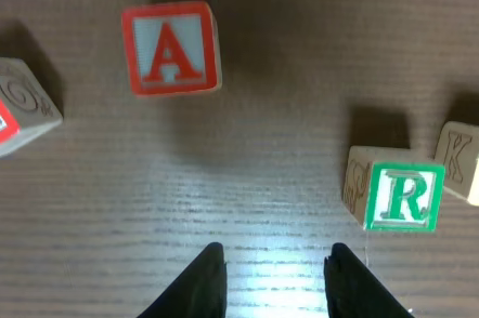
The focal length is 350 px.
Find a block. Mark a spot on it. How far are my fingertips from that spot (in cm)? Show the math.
Where the fingertips would meet: pixel (269, 263), depth ≈ 9.5 cm
Block: pixel (170, 29), depth ≈ 11.8 cm
Forward = object depth − fingertip depth = 11.8 − 9.5 = 2.3 cm
Right of the fingertips ≈ -3.4 cm
Down from the fingertips ≈ -7.1 cm
Straight-line distance = √(forward² + right² + down²) = √(2.3² + (-3.4)² + (-7.1)²) = 8.2 cm
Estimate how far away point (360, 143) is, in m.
0.163
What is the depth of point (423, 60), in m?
0.159
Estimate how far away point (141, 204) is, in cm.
15.8
